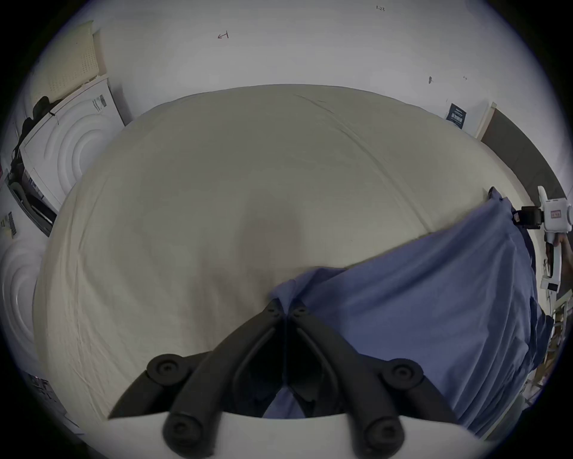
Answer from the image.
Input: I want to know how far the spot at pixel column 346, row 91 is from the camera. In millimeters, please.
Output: 481
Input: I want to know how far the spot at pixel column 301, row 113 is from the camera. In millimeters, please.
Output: 278
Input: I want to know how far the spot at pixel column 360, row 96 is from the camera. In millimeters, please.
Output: 447
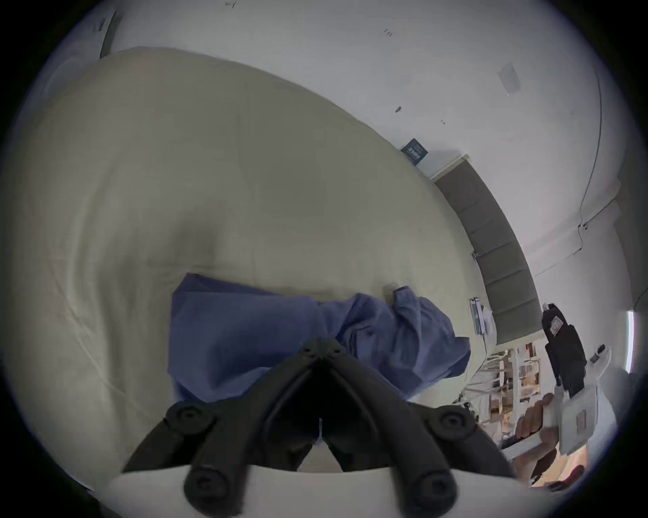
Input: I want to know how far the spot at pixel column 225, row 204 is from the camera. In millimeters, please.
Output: 177
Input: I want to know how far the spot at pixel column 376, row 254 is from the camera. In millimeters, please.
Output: 289
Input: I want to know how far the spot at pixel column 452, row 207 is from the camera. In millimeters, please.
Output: 999
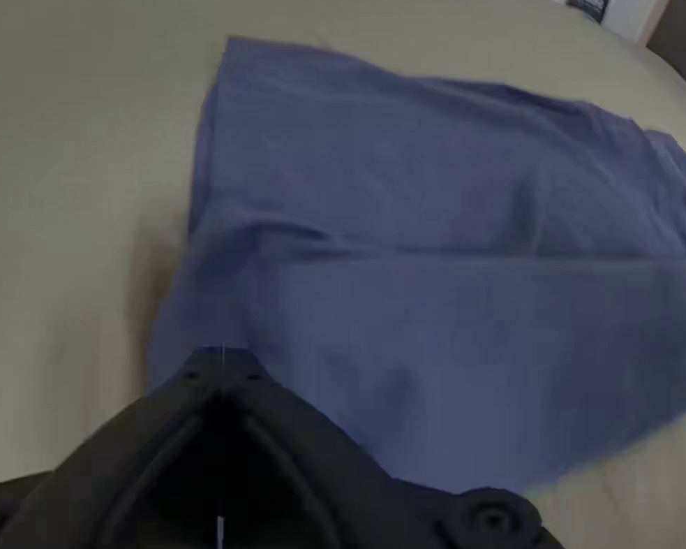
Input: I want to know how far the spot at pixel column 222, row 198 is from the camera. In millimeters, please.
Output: 212
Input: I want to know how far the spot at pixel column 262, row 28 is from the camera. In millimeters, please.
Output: 324
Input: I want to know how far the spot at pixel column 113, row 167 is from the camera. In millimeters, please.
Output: 202
